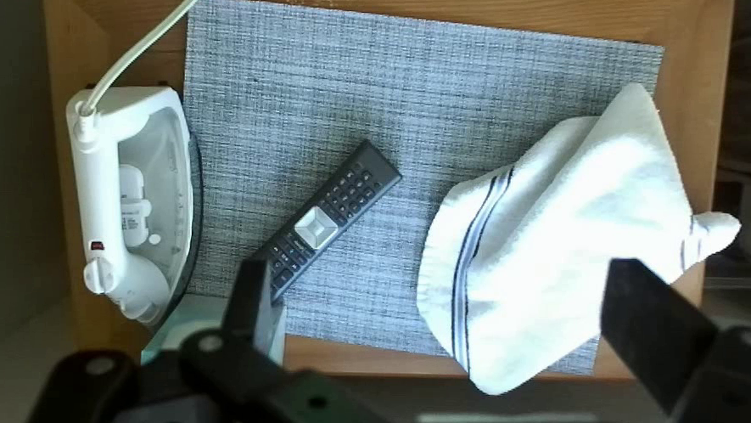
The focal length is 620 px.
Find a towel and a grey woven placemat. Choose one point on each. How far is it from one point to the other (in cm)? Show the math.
Towel: at (586, 205), depth ~ 59.3 cm
Grey woven placemat: at (311, 80), depth ~ 61.0 cm
Gap across the image ~ 28.9 cm
Depth gap = 61.0 - 59.3 = 1.7 cm
Total distance = sqrt(gap across the image**2 + depth gap**2) = sqrt(28.9**2 + 1.7**2) = 28.9 cm
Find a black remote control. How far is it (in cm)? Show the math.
Position in the image: (364, 177)
Opposite edges: (304, 203), (338, 237)
Apparent size = sqrt((338 - 304)**2 + (237 - 203)**2) = 48 px
True size ~ 4.7 cm
Distance from the camera = focal length * true size / apparent size = 620 * 4.7 / 48 = 60.7 cm
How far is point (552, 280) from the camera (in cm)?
62.2
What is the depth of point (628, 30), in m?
0.574
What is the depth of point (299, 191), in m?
0.634
